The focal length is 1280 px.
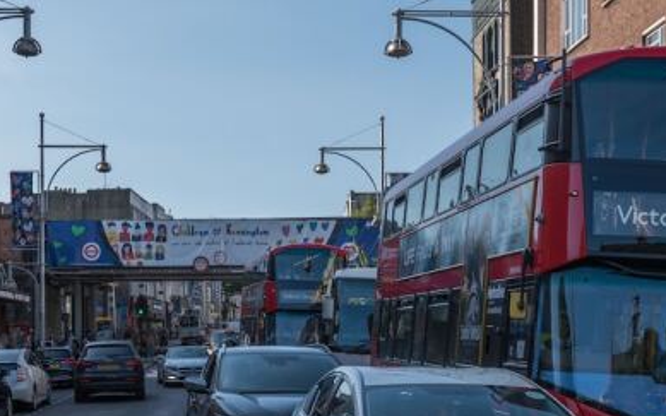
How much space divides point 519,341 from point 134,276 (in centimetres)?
5440

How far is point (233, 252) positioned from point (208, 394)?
4509 centimetres

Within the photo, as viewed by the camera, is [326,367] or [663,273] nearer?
[663,273]

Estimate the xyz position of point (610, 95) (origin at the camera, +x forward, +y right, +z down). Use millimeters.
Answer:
(10832, 2316, -946)

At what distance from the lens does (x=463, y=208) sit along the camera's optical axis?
1410 cm

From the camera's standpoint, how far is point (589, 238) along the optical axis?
10.4 metres

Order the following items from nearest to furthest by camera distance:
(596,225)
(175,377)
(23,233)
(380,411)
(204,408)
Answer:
(380,411) < (596,225) < (204,408) < (175,377) < (23,233)

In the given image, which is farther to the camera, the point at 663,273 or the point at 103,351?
the point at 103,351

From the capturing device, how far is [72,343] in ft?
194

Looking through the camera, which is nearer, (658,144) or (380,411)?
(380,411)

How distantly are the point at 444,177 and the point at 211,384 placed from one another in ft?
13.3

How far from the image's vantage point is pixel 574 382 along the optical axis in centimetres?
1030

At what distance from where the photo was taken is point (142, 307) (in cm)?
6621

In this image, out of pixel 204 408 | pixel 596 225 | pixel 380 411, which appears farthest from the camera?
pixel 204 408

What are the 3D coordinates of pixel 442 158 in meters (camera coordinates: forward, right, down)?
(15.85, 1.35, -0.61)

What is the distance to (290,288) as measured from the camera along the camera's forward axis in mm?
33488

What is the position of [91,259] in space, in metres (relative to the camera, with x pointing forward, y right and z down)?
(57.07, -10.83, 2.31)

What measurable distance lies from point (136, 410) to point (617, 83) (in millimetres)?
19223

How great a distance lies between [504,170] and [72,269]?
48056 mm

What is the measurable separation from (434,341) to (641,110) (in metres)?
5.00

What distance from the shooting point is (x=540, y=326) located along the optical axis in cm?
1051

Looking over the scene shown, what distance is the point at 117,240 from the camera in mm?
57331

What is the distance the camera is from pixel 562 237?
10.5 metres
